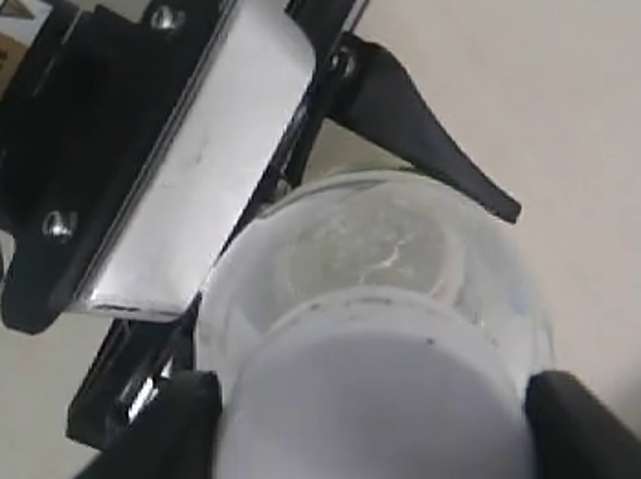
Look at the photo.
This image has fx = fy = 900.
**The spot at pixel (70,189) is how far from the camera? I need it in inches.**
roughly 7.1in

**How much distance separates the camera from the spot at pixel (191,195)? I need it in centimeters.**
roughly 17.6cm

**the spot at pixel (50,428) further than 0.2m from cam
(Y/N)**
Y

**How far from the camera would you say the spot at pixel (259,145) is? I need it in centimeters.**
roughly 18.0cm

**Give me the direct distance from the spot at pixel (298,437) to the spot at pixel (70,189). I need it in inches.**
roughly 3.9in

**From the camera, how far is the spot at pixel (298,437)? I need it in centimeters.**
roughly 9.7cm

